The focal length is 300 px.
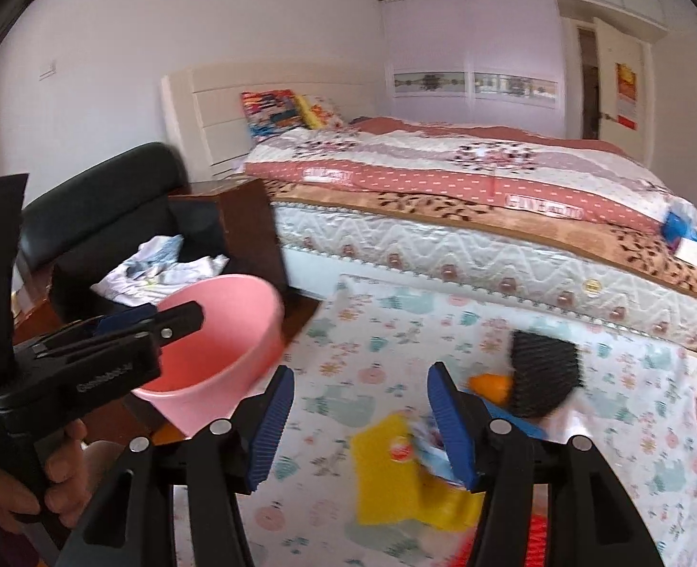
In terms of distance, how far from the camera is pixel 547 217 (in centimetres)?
54.2

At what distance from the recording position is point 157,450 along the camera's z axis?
63 millimetres

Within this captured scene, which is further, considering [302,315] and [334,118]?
[334,118]

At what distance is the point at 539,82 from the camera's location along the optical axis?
173.9 centimetres

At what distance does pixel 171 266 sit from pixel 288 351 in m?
0.687

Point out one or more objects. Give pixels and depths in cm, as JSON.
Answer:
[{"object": "yellow wrapper", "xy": [387, 471], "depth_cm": 16.7}, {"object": "colourful wrapper", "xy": [428, 439], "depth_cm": 17.5}, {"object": "floral-covered table", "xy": [359, 314], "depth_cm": 36.0}]

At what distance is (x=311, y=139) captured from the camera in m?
1.165

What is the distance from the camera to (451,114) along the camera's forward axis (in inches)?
95.34

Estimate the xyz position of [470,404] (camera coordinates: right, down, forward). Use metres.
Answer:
(0.039, 0.039, 0.084)

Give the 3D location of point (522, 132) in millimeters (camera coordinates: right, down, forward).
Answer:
(1036, -926, 1378)

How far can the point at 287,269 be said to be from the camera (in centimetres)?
108.1

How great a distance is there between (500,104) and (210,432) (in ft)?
9.830

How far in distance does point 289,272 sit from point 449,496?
0.995 metres

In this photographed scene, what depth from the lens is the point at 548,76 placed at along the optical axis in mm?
1650

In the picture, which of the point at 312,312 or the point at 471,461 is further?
the point at 312,312

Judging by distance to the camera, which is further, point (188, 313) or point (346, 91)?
point (346, 91)

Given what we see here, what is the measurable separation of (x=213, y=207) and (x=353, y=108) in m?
1.789

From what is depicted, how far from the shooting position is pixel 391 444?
179mm
